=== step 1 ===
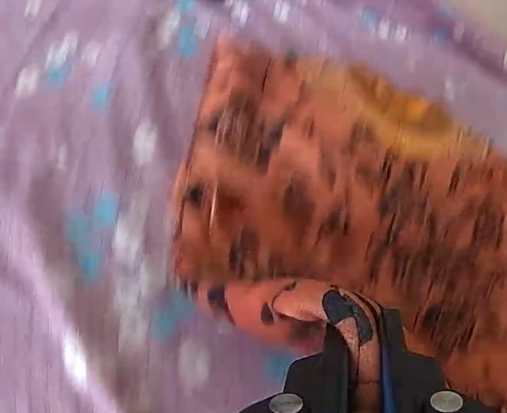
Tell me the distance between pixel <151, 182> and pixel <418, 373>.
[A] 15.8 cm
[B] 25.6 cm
[B] 25.6 cm
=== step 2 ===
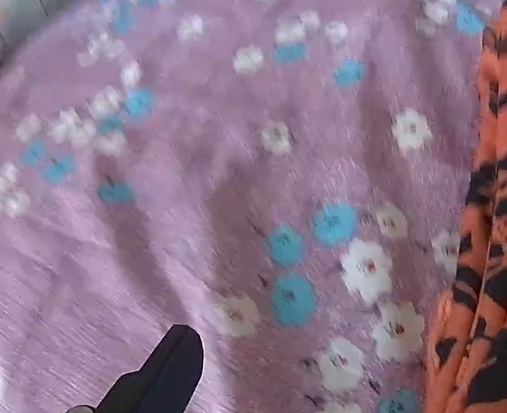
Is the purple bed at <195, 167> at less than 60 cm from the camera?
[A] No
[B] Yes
[B] Yes
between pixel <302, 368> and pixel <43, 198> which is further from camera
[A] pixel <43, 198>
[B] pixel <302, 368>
[A] pixel <43, 198>
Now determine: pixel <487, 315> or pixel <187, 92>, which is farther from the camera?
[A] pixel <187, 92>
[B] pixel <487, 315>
[A] pixel <187, 92>
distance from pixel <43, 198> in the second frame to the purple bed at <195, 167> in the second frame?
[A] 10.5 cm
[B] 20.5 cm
[A] 10.5 cm
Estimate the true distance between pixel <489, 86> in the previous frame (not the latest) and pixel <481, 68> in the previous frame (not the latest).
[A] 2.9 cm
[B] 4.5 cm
[B] 4.5 cm
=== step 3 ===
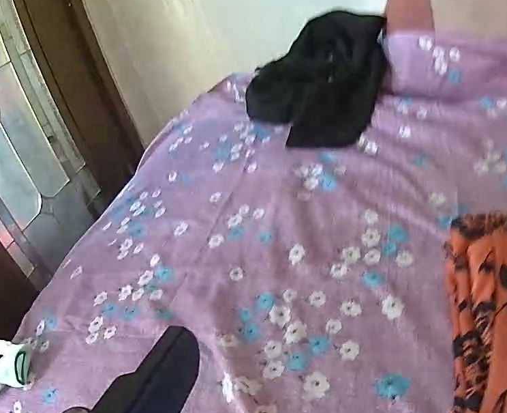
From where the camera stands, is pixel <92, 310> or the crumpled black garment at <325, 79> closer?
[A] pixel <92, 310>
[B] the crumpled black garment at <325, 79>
[A] pixel <92, 310>
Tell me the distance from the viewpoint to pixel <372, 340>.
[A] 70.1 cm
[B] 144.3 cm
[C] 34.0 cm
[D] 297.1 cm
[C] 34.0 cm
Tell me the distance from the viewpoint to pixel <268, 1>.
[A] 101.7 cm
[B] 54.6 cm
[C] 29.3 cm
[A] 101.7 cm
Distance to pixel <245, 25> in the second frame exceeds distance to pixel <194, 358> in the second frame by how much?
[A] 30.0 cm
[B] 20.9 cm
[B] 20.9 cm
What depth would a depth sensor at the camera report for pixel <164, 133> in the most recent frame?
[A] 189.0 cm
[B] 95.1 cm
[B] 95.1 cm
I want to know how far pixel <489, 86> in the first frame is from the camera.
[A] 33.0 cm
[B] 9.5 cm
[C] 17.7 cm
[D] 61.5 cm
[D] 61.5 cm
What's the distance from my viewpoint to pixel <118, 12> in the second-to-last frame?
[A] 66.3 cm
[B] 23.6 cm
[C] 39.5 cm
[C] 39.5 cm
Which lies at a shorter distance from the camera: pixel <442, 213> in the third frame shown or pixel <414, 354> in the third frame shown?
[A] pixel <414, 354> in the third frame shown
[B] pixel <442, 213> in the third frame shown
[A] pixel <414, 354> in the third frame shown
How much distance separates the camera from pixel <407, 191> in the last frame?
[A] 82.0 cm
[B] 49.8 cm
[B] 49.8 cm
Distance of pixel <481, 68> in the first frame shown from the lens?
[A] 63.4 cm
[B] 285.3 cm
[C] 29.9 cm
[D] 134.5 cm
[A] 63.4 cm
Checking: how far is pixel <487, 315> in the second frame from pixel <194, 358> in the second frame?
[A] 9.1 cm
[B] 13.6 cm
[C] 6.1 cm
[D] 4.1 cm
[A] 9.1 cm
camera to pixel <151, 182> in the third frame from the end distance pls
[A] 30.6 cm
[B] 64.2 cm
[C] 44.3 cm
[A] 30.6 cm
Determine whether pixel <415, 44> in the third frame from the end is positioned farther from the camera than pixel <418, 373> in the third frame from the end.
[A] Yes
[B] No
[A] Yes
